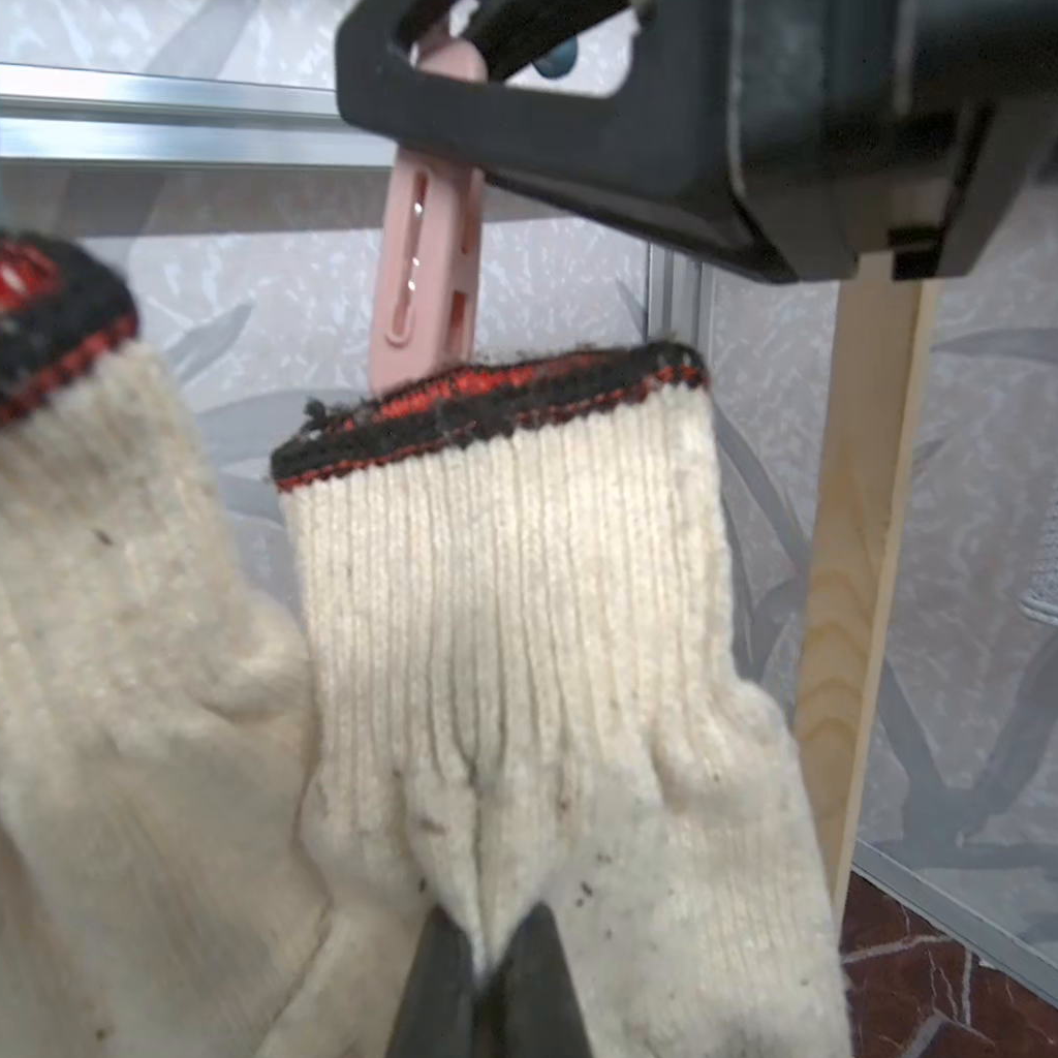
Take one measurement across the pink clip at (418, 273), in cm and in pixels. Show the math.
Physical size ≈ 1.9 cm
Opposite edges: (379, 269), (477, 281)
Apparent size = √((477 − 379)² + (281 − 269)²) = 99 px
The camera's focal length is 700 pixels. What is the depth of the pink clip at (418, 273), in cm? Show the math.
Depth = focal length × physical size ÷ apparent size = 700 × 1.9 ÷ 99 = 13.4 cm
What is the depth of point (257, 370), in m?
0.368
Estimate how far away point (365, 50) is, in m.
0.119
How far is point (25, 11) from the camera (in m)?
0.279
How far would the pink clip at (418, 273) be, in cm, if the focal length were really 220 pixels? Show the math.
Depth = focal length × physical size ÷ apparent size = 220 × 1.9 ÷ 99 = 4.2 cm
